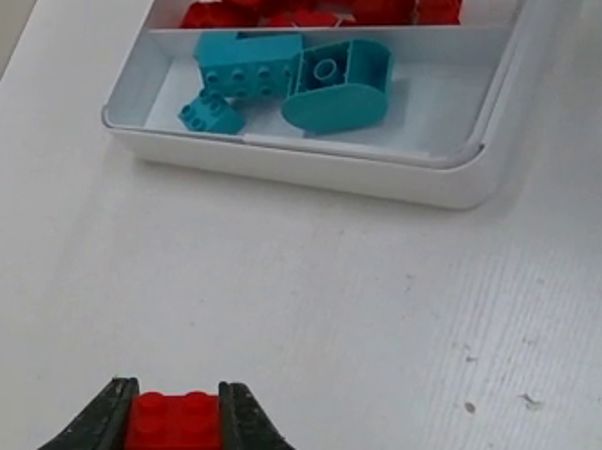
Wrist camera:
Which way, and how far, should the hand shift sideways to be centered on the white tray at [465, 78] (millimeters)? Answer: 153 right
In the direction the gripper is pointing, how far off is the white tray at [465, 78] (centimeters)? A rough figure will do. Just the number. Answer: 27
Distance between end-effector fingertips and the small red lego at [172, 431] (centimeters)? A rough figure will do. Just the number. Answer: 3
